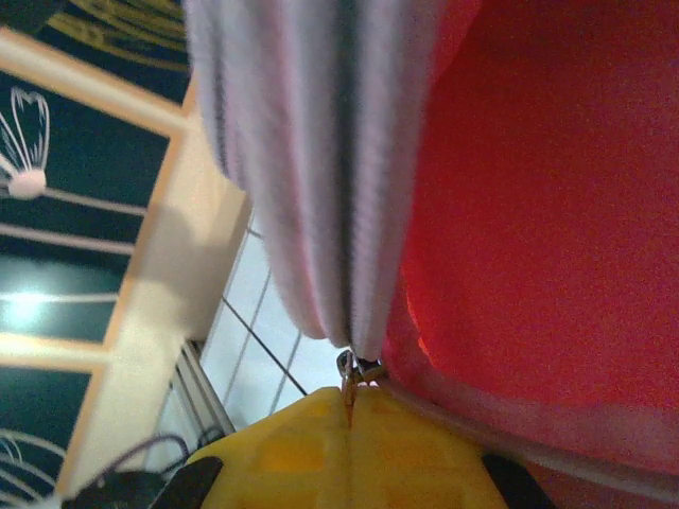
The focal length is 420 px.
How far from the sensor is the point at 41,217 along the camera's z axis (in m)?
0.511

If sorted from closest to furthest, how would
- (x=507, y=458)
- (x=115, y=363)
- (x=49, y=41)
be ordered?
(x=507, y=458) → (x=49, y=41) → (x=115, y=363)

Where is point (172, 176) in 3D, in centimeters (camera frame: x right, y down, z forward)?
(-23.0, -11.4, 57.6)

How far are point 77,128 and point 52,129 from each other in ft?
0.087

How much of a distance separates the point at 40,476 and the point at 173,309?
0.290 m

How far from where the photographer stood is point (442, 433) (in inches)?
2.77

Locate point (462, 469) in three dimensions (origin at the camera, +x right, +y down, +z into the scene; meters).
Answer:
(0.018, 0.030, 0.059)

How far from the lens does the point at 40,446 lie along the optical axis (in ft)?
1.881

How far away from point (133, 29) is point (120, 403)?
20.32 inches

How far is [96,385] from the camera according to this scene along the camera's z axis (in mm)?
595

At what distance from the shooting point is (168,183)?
0.575m

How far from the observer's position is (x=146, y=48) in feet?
1.712

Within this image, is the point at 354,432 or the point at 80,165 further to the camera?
the point at 80,165

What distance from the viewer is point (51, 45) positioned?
474 millimetres

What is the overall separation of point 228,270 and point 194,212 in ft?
0.341

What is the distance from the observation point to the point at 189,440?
1.774ft

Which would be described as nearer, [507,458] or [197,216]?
[507,458]
